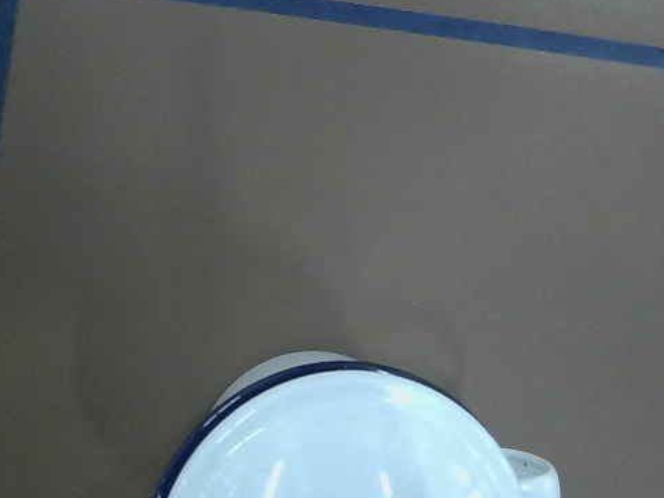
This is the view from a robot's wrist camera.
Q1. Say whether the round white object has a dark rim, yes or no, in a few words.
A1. Yes, it does.

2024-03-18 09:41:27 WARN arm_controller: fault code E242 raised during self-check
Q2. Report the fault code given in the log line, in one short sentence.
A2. The fault code is E242.

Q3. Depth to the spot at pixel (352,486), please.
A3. 17.8 centimetres

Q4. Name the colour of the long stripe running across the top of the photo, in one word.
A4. Blue

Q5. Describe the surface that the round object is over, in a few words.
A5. A flat brownish-grey surface

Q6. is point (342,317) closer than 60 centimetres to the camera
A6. yep

